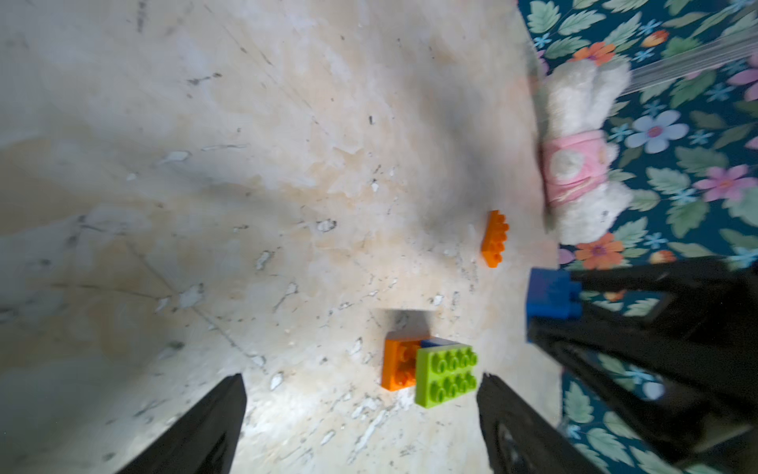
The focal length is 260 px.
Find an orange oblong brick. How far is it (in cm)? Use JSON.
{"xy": [493, 244], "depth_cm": 32.3}
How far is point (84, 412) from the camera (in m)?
0.091
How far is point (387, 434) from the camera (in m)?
0.194
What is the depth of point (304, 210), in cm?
15.5
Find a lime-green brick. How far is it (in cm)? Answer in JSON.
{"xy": [446, 379], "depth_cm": 18.0}
